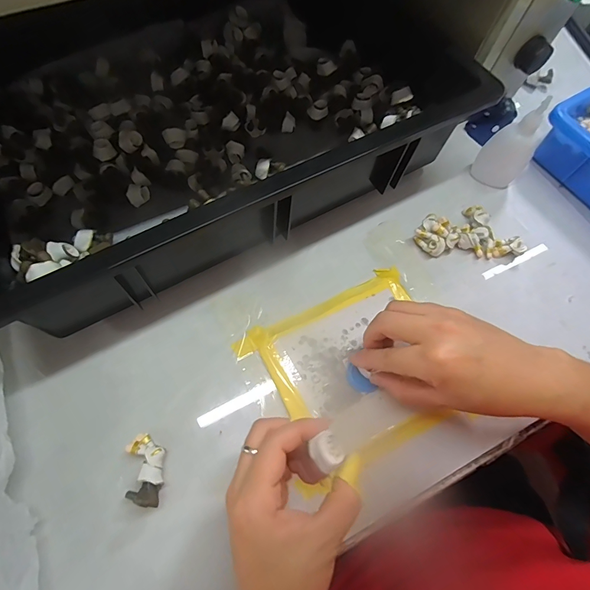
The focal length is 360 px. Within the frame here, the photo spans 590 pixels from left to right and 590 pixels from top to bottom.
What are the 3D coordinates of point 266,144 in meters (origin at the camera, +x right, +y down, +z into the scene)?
(-0.032, -0.160, 0.378)

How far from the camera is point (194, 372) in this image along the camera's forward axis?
0.307m

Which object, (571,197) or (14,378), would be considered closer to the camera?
(14,378)

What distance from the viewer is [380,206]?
377mm

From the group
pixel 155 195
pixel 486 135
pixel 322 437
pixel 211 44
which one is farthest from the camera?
pixel 486 135

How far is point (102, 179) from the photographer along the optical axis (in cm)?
34.1

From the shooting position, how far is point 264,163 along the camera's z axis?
349mm

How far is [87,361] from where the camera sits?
0.971 ft

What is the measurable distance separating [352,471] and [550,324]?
0.254 metres

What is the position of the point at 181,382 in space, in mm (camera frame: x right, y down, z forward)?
(-98, 75, 303)

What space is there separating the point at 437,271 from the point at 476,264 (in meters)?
0.040

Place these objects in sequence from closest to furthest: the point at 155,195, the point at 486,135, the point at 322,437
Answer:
1. the point at 322,437
2. the point at 155,195
3. the point at 486,135

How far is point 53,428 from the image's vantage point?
26.6 cm

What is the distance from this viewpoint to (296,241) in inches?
13.92

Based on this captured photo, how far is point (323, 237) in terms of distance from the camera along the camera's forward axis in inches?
14.20

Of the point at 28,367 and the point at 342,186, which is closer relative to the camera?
the point at 28,367

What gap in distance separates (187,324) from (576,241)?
40.4cm

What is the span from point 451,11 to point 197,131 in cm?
27.6

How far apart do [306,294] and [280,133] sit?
0.185m

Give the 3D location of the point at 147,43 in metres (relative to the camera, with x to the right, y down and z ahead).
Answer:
(-0.165, -0.281, 0.389)

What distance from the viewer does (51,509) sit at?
0.248 m

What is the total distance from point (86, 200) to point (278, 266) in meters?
0.194
